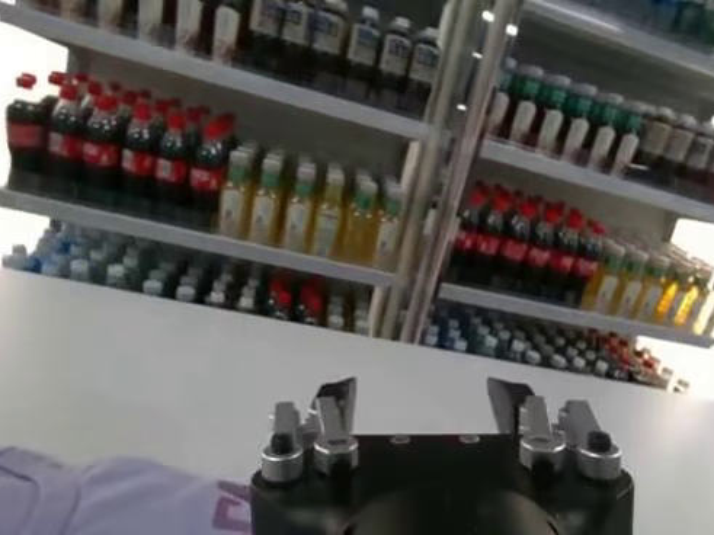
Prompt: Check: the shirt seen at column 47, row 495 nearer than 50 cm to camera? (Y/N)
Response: Y

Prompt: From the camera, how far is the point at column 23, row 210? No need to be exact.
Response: 107 cm

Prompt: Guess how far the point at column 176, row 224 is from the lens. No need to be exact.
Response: 112 cm

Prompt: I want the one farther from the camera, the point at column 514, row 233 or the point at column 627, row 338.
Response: The point at column 627, row 338

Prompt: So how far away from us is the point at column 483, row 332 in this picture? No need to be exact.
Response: 130 cm

